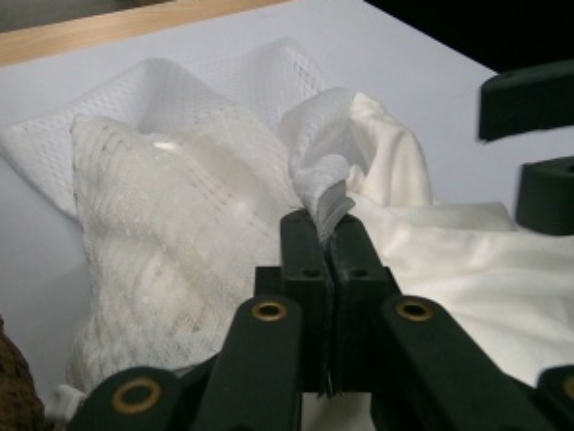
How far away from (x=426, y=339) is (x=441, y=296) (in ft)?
0.277

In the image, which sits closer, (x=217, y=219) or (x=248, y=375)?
(x=248, y=375)

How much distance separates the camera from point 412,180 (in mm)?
177

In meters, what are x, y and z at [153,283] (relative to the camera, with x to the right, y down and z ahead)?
(-0.048, 0.024, 0.148)

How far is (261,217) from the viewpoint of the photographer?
155 millimetres

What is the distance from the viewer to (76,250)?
222 millimetres

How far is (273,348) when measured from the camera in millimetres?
63

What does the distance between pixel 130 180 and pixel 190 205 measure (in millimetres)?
28

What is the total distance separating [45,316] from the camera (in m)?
0.196

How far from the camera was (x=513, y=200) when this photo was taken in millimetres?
308

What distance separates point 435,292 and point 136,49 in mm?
332

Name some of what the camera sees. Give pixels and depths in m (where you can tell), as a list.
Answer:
- white garment [486,269]: 0.143 m
- white mesh bag [165,203]

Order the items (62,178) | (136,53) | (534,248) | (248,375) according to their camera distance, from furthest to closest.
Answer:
(136,53), (62,178), (534,248), (248,375)

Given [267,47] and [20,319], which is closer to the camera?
[20,319]

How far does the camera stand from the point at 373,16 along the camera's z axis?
19.06 inches

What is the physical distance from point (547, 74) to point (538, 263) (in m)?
0.066

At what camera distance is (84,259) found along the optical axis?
21.9cm

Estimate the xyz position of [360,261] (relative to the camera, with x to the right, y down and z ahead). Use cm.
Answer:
(1.5, 0.9, 8.5)
